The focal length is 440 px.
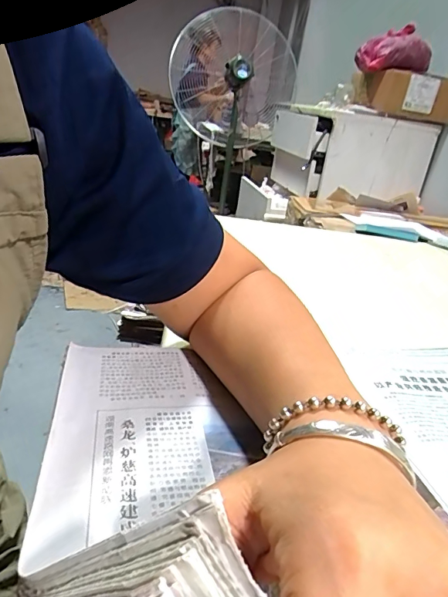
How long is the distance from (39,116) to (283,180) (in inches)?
61.35

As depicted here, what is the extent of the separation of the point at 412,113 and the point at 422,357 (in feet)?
4.861

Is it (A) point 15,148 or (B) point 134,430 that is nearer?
(A) point 15,148

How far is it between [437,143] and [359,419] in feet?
5.569

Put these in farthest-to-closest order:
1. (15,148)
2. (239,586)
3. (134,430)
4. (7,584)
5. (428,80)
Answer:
(428,80) > (7,584) > (134,430) > (15,148) > (239,586)

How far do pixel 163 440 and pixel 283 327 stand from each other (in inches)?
3.56

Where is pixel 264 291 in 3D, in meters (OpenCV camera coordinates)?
(0.028, -0.004, 0.301)

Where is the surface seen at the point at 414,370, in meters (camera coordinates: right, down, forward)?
(0.149, 0.056, 0.344)

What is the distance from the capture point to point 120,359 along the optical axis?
30.4 centimetres

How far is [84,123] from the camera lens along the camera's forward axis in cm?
20.9

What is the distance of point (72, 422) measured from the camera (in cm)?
24.1

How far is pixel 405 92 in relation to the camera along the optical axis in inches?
55.91

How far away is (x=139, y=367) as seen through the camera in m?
0.300

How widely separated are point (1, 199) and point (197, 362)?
0.167 metres

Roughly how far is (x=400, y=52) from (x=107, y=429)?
1.566 m

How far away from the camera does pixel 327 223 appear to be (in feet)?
3.207

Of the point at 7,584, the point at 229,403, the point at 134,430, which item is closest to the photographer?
the point at 134,430

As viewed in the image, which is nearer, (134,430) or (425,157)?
(134,430)

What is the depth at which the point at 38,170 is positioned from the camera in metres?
0.196

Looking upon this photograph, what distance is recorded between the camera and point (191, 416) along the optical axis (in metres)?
0.257

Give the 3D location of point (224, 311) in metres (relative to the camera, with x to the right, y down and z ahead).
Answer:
(0.000, 0.009, 0.285)

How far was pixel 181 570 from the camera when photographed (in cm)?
9.4

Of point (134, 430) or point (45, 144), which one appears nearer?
point (45, 144)
